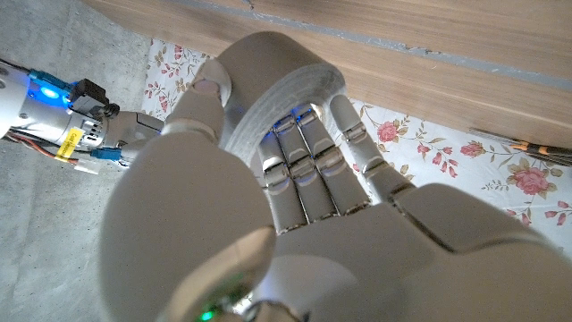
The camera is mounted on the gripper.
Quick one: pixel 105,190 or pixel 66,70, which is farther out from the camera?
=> Pixel 105,190.
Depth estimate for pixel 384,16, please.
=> About 218 millimetres.
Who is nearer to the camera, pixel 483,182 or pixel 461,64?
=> Pixel 461,64.
